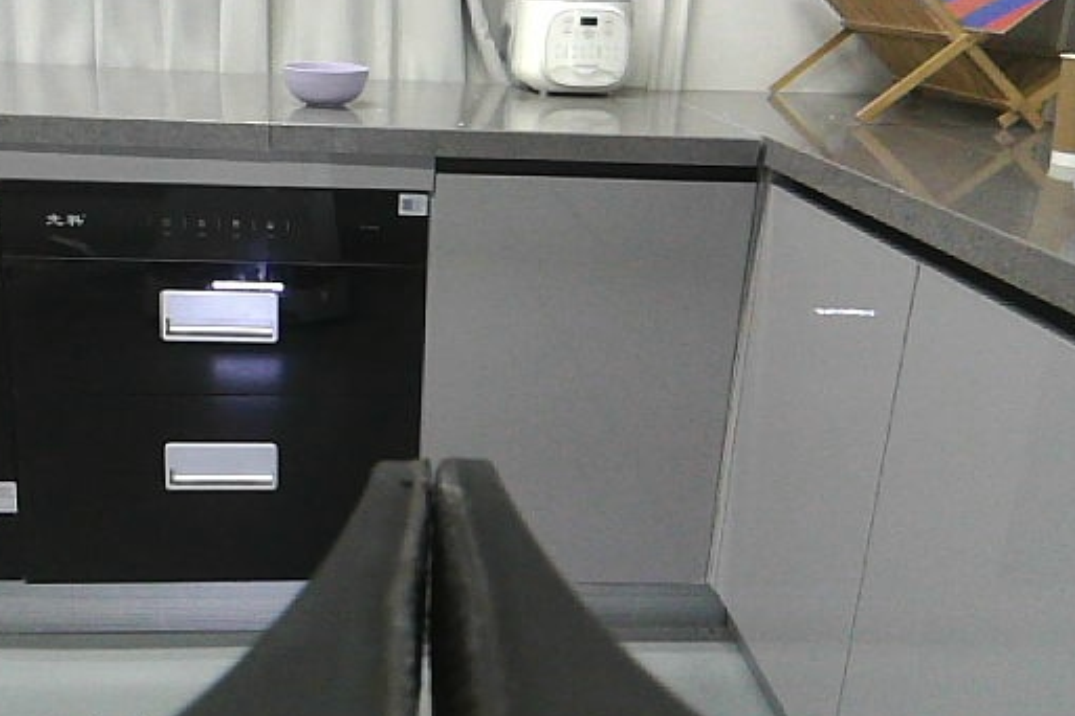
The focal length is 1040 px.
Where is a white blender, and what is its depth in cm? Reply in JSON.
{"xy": [571, 17], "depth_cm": 180.2}
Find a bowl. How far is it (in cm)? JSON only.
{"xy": [323, 84], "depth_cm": 152.9}
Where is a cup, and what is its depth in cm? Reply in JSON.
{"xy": [1073, 95], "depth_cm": 120.6}
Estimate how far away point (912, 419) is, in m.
1.046
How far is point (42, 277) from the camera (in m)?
1.457
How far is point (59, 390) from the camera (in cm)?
150.9
